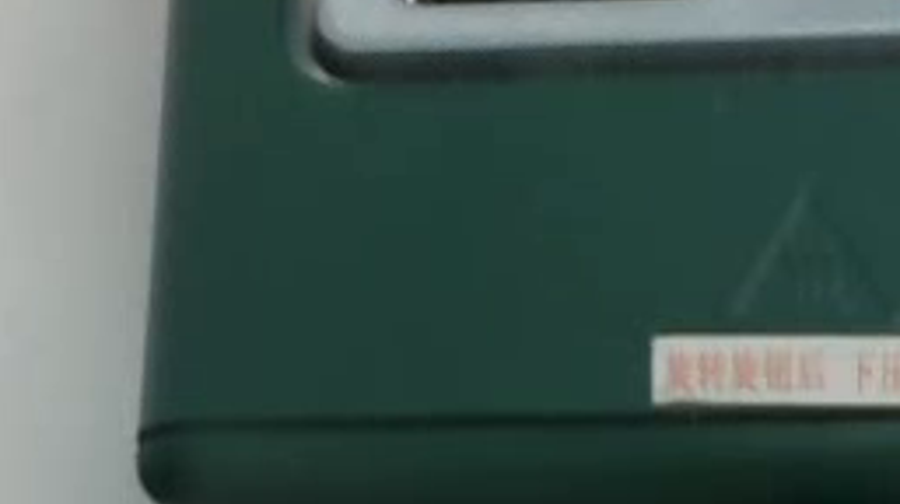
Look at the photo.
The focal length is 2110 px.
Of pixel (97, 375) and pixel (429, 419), pixel (97, 375) is lower.
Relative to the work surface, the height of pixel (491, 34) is 6 inches.
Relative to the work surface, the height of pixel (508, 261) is 6 inches.
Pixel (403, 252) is 6 inches above the work surface.
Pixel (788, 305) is 6 inches above the work surface.
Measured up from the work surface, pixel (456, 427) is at 6 inches.
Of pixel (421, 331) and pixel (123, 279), pixel (123, 279) is lower.
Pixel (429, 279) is 6 inches above the work surface.
